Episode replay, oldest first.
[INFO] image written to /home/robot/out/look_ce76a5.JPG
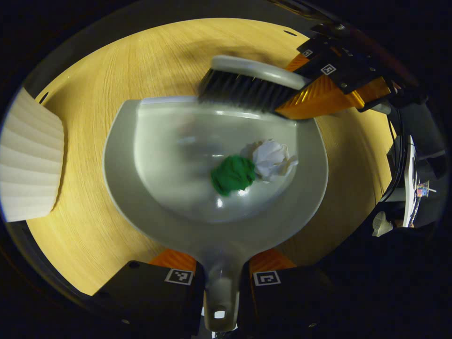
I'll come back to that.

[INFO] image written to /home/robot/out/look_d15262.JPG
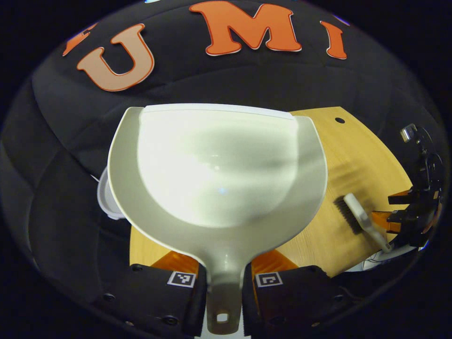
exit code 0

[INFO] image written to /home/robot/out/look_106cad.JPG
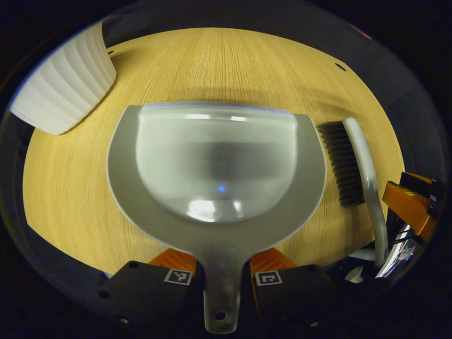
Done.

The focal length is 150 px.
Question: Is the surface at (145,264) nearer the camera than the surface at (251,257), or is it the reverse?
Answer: The surface at (145,264).

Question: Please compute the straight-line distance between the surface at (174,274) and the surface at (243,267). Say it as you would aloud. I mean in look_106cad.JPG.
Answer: Forty-seven millimetres.

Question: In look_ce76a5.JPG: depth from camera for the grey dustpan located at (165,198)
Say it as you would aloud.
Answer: One hundred twenty-two millimetres.

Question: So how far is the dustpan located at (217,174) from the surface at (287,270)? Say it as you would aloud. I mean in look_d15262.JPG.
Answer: One hundred one millimetres.

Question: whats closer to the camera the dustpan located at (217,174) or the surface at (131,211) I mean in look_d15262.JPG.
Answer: The surface at (131,211).

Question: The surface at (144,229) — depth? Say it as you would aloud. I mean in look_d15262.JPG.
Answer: Eighty-eight millimetres.

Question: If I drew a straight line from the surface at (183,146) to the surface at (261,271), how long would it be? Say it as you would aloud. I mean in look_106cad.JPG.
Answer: One hundred twenty-four millimetres.

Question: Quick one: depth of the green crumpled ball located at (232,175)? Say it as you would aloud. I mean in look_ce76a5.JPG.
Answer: One hundred twenty millimetres.

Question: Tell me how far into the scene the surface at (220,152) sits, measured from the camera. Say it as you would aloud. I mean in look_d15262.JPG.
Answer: One hundred thirty-one millimetres.

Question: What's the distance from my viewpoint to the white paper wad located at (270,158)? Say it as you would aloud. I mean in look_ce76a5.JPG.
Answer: One hundred twenty-eight millimetres.

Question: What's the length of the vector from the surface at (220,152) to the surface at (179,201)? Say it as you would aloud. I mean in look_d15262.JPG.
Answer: Sixty-one millimetres.

